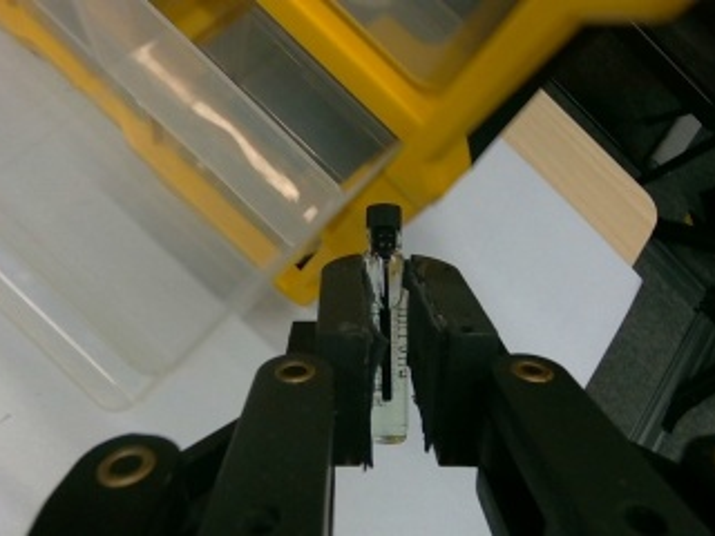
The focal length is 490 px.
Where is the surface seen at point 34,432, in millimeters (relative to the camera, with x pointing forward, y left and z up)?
(262, 179, -91)

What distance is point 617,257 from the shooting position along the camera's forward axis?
409 millimetres

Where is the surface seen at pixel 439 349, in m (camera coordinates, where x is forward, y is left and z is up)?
(0.076, -0.013, -0.013)

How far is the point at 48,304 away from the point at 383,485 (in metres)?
0.233

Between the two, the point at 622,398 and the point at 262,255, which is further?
the point at 622,398

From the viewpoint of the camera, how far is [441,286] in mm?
88

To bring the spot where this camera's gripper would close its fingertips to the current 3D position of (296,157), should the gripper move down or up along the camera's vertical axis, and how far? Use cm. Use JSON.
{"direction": "up", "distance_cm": 3.7}

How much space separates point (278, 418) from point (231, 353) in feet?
0.834

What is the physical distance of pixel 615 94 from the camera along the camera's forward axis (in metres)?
1.320

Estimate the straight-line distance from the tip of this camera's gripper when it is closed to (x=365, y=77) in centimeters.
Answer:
5.7

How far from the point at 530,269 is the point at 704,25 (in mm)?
861

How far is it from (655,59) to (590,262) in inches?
27.30

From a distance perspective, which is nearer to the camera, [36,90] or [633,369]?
[36,90]

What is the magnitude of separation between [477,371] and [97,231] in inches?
11.34

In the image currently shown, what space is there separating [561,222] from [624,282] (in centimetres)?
7.3

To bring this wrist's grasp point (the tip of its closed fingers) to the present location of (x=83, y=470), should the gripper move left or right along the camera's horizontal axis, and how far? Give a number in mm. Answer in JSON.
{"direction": "left", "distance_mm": 37}

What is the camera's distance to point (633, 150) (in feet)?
4.227

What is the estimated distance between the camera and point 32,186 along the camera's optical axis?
0.291 m

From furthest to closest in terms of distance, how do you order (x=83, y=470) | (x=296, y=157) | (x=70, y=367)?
(x=70, y=367), (x=296, y=157), (x=83, y=470)

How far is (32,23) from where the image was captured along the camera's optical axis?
28.8 cm

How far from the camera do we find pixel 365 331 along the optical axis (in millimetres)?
76

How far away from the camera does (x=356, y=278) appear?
0.299ft

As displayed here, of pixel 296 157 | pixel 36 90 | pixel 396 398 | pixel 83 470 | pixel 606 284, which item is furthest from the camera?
pixel 606 284

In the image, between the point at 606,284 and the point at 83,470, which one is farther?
the point at 606,284

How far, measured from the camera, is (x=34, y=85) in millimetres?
305

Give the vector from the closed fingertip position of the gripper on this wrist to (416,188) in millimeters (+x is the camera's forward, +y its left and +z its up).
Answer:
(21, -10, 28)

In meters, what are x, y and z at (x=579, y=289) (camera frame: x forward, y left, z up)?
(0.391, -0.177, -0.017)
